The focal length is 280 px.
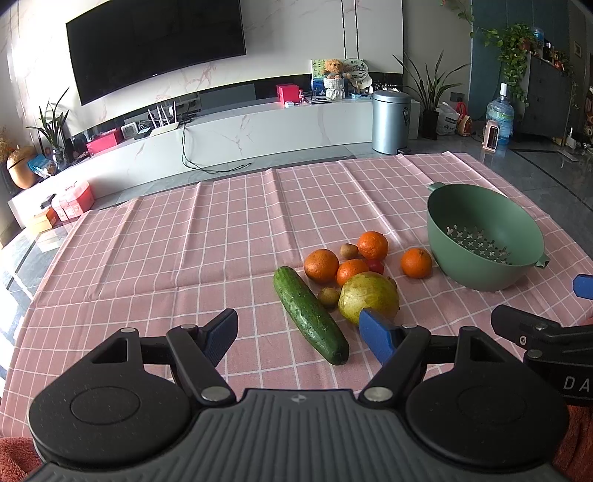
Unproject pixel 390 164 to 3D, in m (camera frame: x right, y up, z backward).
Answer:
(0.233, 0.208, -0.642)

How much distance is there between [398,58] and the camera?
1669 millimetres

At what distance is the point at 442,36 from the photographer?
5.090 feet

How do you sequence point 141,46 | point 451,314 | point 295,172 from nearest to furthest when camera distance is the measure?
point 451,314
point 295,172
point 141,46

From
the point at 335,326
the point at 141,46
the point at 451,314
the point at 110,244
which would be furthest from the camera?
the point at 141,46

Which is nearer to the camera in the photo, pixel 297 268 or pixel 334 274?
pixel 334 274

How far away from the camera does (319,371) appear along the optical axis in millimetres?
278

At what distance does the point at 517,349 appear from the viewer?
25.3 cm

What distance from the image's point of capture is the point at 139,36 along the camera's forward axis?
3.743 feet

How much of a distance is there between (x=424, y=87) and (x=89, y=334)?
2400mm

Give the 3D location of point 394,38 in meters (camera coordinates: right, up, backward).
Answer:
(0.738, 1.593, -1.552)

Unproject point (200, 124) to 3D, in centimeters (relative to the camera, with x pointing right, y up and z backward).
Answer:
(-60.8, 77.2, -153.7)

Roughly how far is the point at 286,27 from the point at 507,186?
169.6 cm

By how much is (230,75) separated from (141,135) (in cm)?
73.8

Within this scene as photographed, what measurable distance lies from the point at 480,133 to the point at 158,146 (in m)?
2.700

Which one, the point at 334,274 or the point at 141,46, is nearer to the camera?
the point at 334,274

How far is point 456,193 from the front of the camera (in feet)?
1.318

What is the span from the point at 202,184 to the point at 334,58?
1.634m

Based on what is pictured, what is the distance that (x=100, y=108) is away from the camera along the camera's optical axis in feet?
4.727

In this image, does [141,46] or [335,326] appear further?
[141,46]

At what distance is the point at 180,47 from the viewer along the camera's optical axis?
4.210 ft

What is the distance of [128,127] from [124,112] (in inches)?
4.91

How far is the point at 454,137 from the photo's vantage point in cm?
196.2
